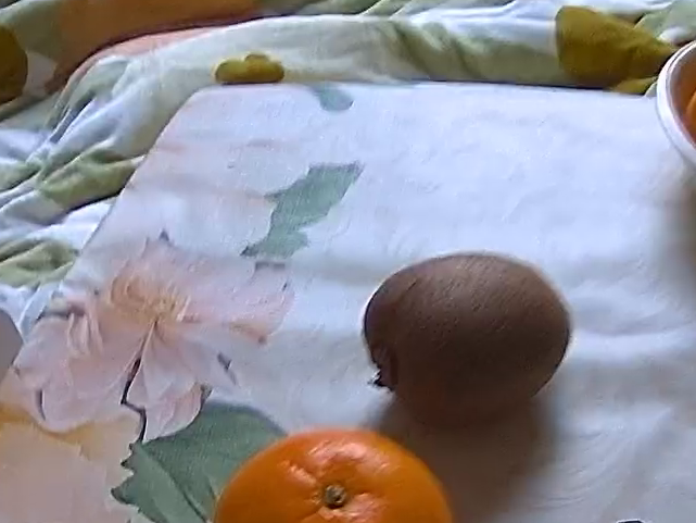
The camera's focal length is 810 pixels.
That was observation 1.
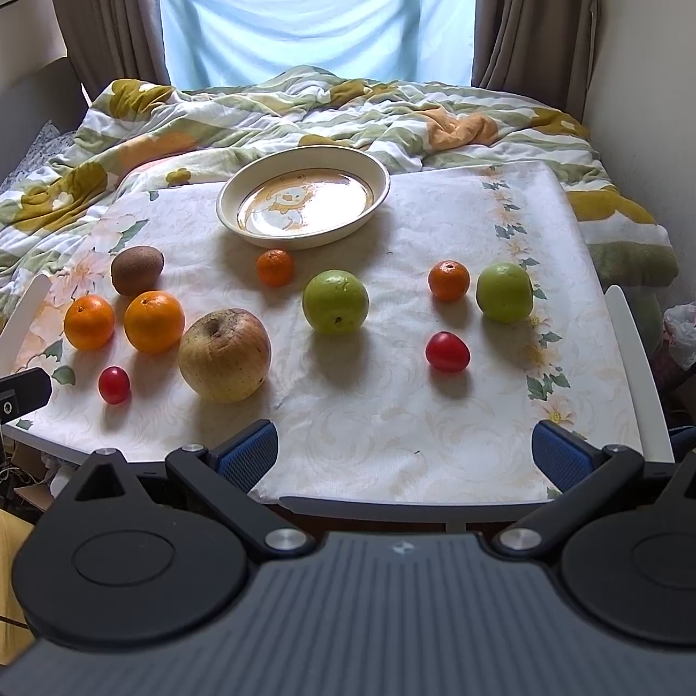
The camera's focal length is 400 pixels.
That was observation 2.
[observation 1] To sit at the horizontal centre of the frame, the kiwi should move left.
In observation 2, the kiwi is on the left.
